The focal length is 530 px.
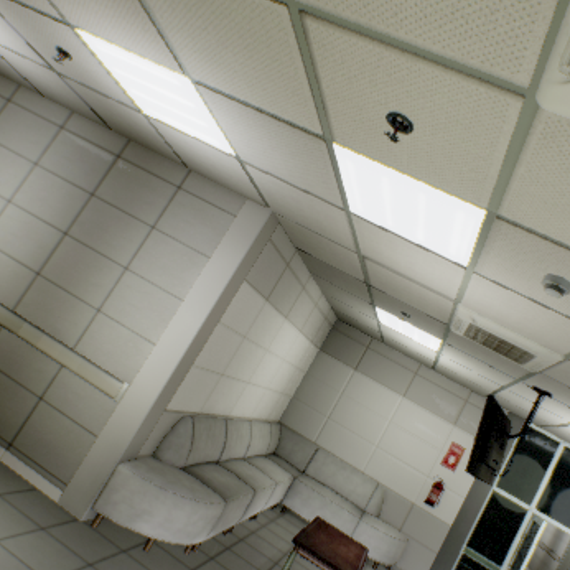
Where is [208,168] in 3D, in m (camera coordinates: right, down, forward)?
(-0.69, -1.09, 5.10)

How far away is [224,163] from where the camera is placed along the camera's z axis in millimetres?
4638

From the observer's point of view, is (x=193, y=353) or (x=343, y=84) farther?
(x=193, y=353)

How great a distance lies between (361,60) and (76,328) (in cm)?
419

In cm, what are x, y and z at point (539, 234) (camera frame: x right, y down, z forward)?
(133, -26, 264)

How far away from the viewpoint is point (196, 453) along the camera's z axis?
580cm

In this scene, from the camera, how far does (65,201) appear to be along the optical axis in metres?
5.81

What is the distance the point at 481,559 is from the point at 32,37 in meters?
9.18

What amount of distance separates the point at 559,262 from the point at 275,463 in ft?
21.8

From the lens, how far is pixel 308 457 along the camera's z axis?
29.9 feet

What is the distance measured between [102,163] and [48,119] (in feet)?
3.05

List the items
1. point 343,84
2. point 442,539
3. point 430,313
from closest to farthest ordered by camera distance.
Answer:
point 343,84 → point 430,313 → point 442,539

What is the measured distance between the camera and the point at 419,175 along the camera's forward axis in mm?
2778

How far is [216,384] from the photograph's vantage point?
615cm

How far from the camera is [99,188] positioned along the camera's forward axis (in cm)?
576

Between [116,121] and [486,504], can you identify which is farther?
[486,504]

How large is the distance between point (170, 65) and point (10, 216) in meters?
3.43

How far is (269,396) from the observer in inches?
328

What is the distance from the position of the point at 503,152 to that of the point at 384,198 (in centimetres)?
121

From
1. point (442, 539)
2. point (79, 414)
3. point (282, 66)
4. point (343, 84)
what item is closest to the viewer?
point (343, 84)

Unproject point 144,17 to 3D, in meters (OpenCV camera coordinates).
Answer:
(-0.74, -1.43, 2.95)

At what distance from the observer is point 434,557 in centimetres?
845
